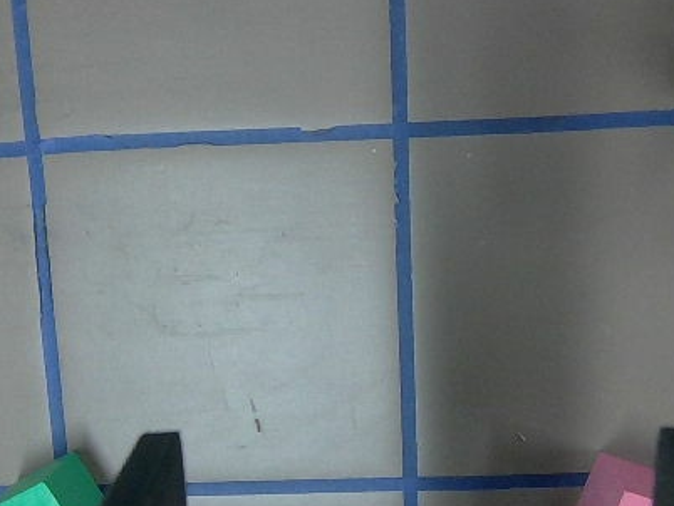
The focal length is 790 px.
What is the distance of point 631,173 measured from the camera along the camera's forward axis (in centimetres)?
49.0

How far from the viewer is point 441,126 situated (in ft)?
1.621

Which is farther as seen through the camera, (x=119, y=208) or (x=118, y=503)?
(x=119, y=208)

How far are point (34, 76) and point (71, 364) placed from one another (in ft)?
0.624

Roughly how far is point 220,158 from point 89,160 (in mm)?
85

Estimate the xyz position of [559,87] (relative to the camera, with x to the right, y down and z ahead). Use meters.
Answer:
(0.139, -0.103, 0.486)

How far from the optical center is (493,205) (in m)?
0.499

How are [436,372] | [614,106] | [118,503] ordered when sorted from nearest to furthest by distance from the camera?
[118,503] < [614,106] < [436,372]

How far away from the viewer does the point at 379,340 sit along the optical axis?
0.517m

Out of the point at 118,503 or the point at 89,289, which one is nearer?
the point at 118,503

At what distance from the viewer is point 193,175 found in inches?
20.04

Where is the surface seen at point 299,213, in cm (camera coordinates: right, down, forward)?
(-2.4, -2.5, 50.8)

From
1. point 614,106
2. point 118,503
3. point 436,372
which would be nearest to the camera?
point 118,503

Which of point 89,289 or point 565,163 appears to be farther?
point 89,289

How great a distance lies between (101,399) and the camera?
53.5 cm

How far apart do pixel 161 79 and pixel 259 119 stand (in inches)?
2.62

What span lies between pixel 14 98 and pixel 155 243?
0.128m

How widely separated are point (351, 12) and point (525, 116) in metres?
0.127

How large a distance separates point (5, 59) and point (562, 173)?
0.361 m

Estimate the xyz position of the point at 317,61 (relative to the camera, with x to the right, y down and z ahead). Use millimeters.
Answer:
(-12, -121, 493)

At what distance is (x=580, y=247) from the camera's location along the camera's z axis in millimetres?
499

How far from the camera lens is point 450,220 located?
1.647 feet

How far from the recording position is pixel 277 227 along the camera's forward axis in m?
0.510
